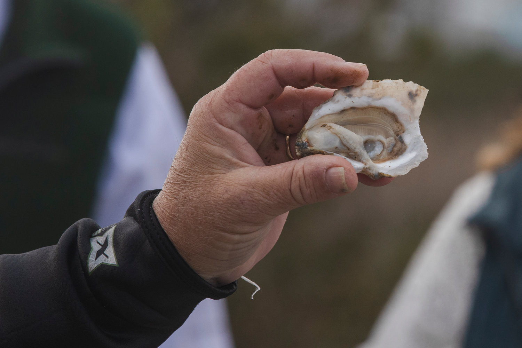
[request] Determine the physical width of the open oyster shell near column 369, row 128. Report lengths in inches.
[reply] 2.3 inches
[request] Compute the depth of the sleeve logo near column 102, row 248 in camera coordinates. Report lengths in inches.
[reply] 12.3 inches
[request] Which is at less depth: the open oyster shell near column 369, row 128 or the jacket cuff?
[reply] the jacket cuff
